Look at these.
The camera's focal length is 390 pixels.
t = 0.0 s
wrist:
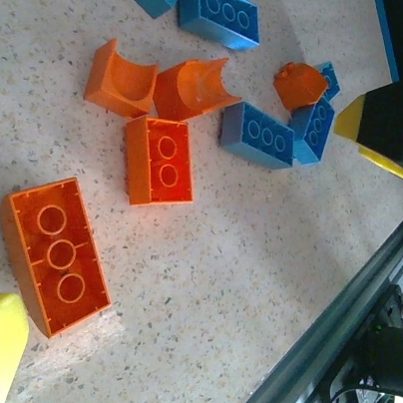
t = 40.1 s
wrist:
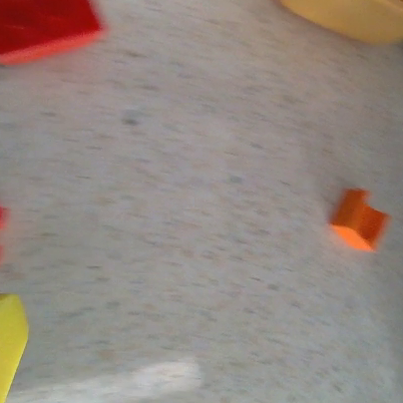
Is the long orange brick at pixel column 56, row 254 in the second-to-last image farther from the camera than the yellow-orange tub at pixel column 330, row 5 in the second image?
no

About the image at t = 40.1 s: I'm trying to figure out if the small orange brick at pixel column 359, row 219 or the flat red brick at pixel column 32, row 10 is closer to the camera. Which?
the flat red brick

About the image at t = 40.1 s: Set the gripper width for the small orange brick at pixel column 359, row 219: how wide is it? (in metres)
0.038 meters

